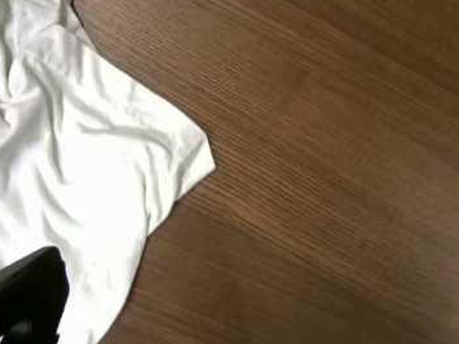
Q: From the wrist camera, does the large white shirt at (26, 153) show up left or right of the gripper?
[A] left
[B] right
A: [A] left
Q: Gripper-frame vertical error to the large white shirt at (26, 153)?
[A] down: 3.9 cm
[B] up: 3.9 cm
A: [A] down: 3.9 cm
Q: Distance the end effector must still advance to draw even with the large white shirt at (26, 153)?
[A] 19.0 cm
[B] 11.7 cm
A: [B] 11.7 cm
